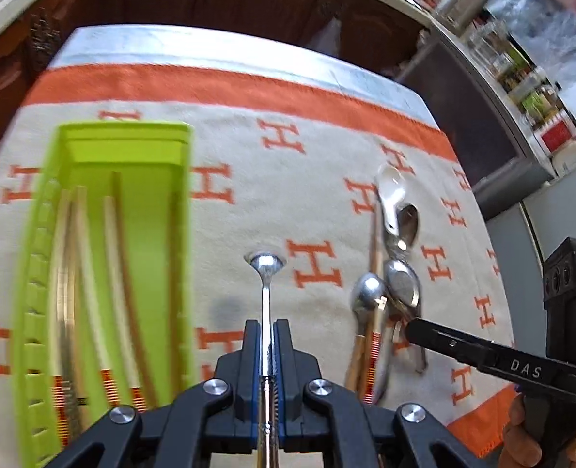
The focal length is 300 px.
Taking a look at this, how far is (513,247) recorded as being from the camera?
0.640m

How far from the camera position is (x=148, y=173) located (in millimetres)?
240

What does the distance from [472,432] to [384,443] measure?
33.7 centimetres

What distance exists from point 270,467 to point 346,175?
0.307 meters

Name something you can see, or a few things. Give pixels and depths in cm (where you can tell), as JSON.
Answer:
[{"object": "small metal spoon", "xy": [266, 314]}, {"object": "cloth", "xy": [262, 197], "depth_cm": 27.8}, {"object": "green tray", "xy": [184, 227], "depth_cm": 18.8}]

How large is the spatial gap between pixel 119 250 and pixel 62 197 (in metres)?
0.074

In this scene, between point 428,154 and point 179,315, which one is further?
point 428,154

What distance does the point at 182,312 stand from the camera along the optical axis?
0.176 m

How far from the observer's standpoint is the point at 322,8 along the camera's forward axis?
30.25 inches

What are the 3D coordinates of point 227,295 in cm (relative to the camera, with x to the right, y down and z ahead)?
(-4.7, 4.8, 22.6)

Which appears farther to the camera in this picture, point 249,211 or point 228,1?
point 228,1

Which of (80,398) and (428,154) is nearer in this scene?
(80,398)

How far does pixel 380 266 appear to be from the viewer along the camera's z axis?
0.293 meters

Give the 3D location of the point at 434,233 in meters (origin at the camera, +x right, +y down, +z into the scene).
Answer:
(0.193, -0.003, 0.359)

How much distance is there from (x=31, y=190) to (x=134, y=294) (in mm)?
144

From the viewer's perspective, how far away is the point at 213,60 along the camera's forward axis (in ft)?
1.159

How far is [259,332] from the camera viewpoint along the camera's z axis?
11.1cm

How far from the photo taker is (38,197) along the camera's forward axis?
0.504ft
